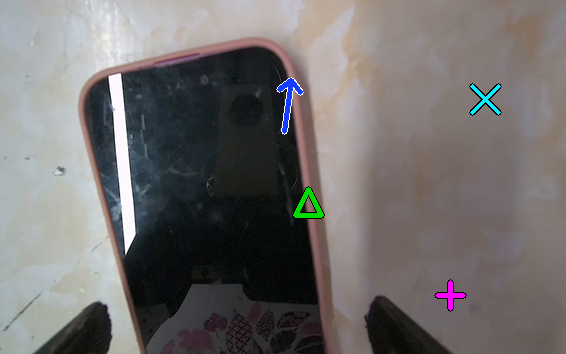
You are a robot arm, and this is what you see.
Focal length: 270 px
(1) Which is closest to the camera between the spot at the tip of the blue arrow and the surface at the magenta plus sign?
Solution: spot at the tip of the blue arrow
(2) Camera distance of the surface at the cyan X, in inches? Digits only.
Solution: 4.3
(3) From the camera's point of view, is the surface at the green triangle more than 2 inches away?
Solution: Yes
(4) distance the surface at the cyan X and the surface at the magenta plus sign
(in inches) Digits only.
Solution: 2.9
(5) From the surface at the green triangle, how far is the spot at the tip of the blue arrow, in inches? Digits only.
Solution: 1.6
